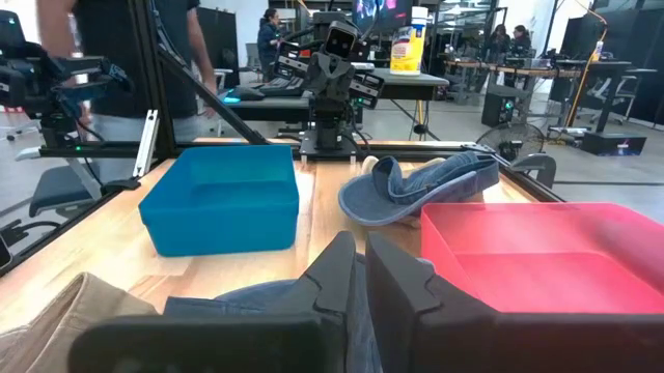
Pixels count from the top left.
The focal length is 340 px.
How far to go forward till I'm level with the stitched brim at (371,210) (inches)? 12.9 in
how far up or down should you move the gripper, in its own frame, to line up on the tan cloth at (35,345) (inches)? down 4.2 in
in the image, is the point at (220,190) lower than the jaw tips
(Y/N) N
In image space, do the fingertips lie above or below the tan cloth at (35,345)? above
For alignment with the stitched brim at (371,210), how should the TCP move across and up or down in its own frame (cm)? right 4.7 cm and down 13.5 cm
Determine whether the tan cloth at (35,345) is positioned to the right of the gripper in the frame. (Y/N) N
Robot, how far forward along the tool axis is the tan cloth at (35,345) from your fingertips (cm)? 6.3 cm
